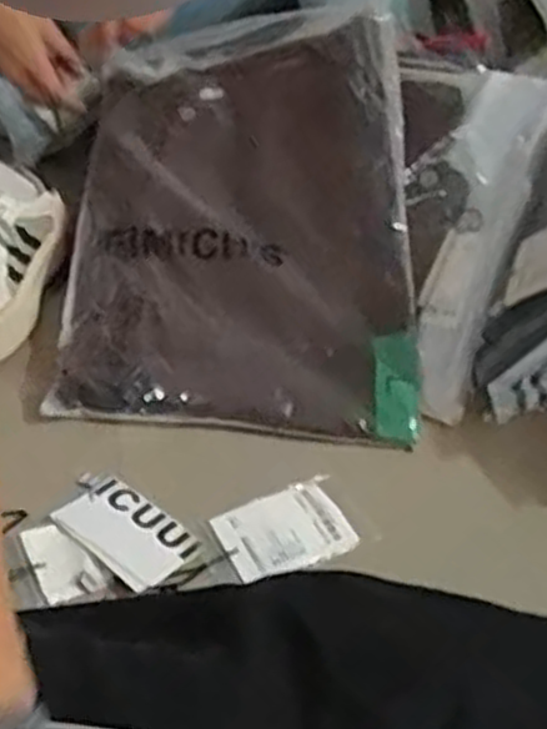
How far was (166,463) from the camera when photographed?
90.2cm

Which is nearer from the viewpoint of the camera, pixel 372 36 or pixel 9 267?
pixel 9 267

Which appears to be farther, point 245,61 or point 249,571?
point 245,61

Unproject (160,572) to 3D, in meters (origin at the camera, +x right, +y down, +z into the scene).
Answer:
(-0.083, 0.153, 0.658)

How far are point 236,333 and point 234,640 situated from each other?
387 mm

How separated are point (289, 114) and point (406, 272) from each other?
233 mm

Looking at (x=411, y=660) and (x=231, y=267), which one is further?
(x=231, y=267)

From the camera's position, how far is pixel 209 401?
790 millimetres

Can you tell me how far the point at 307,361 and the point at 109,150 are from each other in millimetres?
333

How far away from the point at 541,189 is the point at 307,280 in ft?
0.764

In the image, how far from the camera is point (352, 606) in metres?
0.588

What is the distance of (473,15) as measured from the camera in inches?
49.64

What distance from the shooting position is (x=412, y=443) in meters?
0.788

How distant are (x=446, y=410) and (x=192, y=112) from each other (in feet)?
1.412

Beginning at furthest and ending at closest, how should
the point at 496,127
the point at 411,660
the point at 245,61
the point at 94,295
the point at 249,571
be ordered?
the point at 245,61, the point at 496,127, the point at 94,295, the point at 249,571, the point at 411,660

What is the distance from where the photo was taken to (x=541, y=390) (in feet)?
2.786

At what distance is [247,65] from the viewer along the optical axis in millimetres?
1043

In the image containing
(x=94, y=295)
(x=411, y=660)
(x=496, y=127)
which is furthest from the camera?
(x=496, y=127)

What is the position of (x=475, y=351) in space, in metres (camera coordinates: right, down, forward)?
(0.189, -0.011, 0.873)

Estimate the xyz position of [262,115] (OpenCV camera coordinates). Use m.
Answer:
(-0.012, -0.261, 0.992)

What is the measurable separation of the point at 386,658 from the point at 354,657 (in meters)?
0.020

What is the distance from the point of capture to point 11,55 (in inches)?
36.38

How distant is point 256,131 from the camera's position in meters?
0.987
